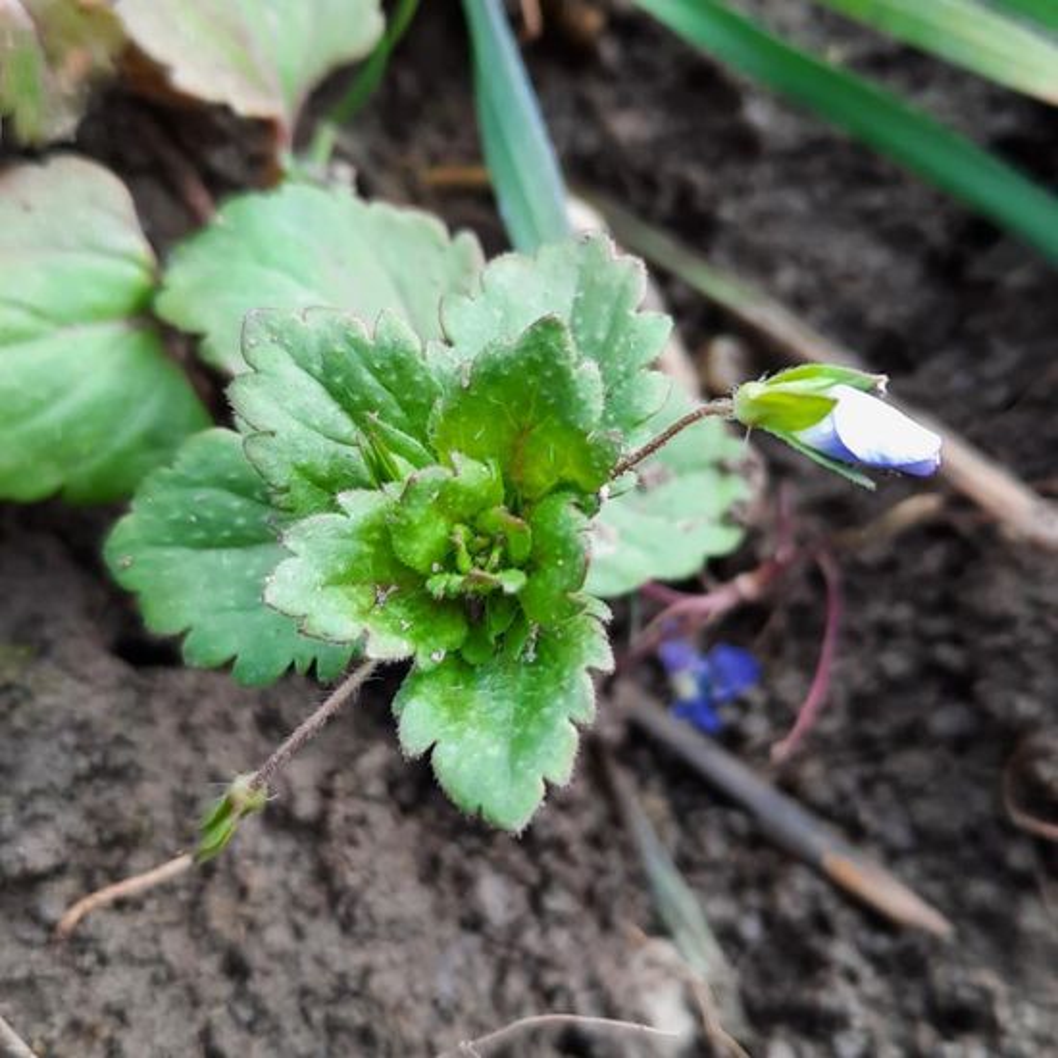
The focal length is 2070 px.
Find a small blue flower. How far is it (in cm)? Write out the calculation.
Pixel: (837, 420)
Endpoints: (739, 387), (939, 454)
Size in the image = √((939 − 739)² + (454 − 387)²) = 211 px
Real size ≈ 1.1 cm
Distance = focal length × real size / size in the image = 2070 × 1.1 / 211 = 10.8 cm
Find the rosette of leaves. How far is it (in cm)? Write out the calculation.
Pixel: (420, 508)
Endpoints: (264, 681), (633, 266)
Size in the image = √((633 − 264)² + (681 − 266)²) = 555 px
Real size ≈ 3.0 cm
Distance = focal length × real size / size in the image = 2070 × 3.0 / 555 = 11.2 cm
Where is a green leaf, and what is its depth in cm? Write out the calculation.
Pixel: (312, 264)
Endpoints: (166, 279), (478, 249)
Size in the image = √((478 − 166)² + (279 − 249)²) = 313 px
Real size ≈ 2.0 cm
Distance = focal length × real size / size in the image = 2070 × 2.0 / 313 = 13.2 cm
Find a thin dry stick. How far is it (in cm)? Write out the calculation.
Pixel: (785, 816)
Endpoints: (620, 693), (947, 935)
Size in the image = √((947 − 620)² + (935 − 693)²) = 407 px
Real size ≈ 2.8 cm
Distance = focal length × real size / size in the image = 2070 × 2.8 / 407 = 14.2 cm
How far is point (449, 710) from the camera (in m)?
0.110
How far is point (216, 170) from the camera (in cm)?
14.5
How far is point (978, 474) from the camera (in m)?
0.145
